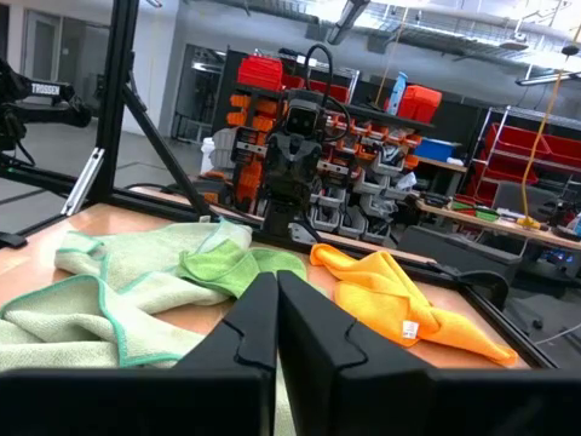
### Which way, and how far, should the hand shift sideways to be centered on the small white tag near (409,326) (centimeters)?
right: 20.6 cm

### Tell me the up/down offset of the small white tag near (409,326) relative to the end effector's line of sight in the wrist image. I need it in centimeters.
down: 23.9 cm

### i need the depth for the small white tag near (409,326)
I need it in centimeters.
about 48.5 cm

